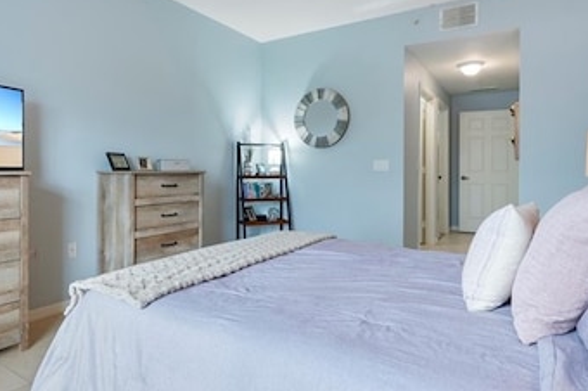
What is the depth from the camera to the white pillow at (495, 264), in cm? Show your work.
Opposite edges: (514, 205), (475, 311)
True size parallel to the image plane ~ 34.3 cm
Apparent size = sqrt((514 - 475)**2 + (311 - 205)**2) = 113 px
Focal length ~ 400 px
Distance = focal length * true size / apparent size = 400 * 34.3 / 113 = 121.4 cm
